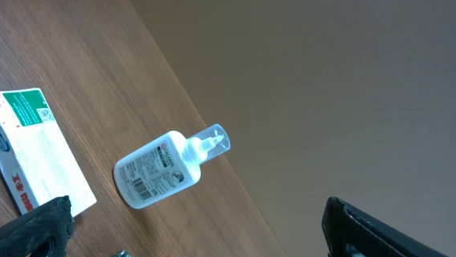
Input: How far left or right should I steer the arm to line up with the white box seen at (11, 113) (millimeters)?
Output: 152 mm left, approximately.
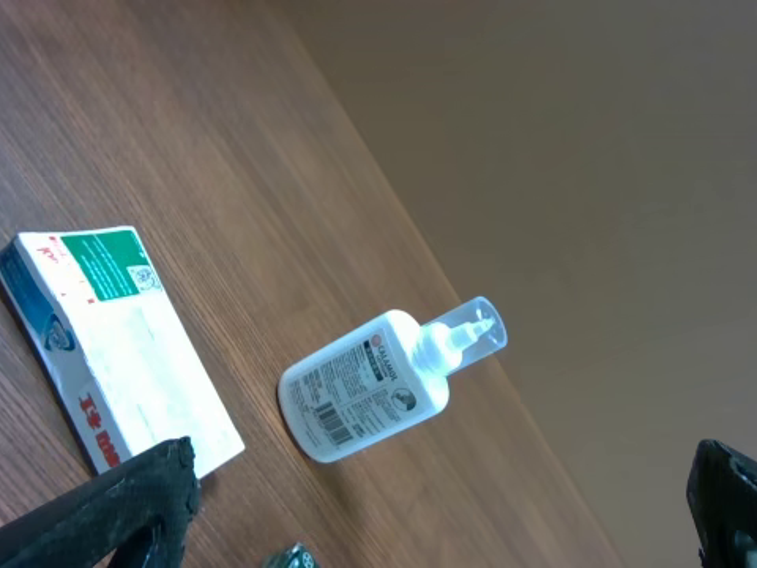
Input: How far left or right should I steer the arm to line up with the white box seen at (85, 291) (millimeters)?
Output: 148 mm left, approximately.
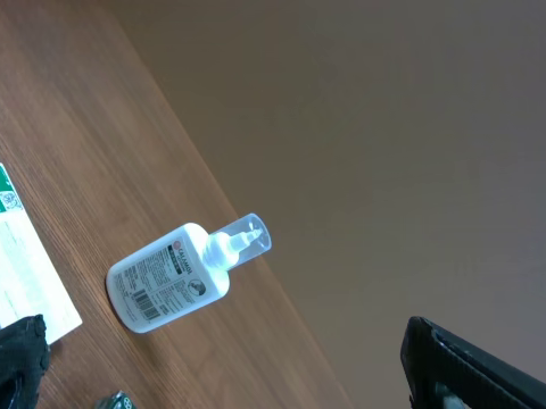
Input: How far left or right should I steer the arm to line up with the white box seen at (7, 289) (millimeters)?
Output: 125 mm left, approximately.
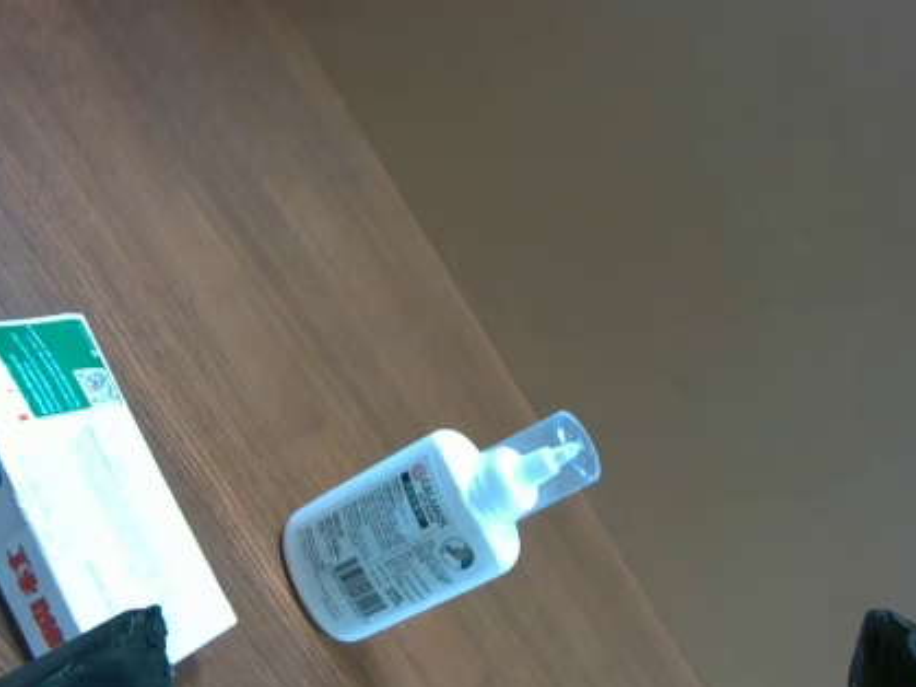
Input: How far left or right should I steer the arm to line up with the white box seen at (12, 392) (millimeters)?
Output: 150 mm left, approximately.
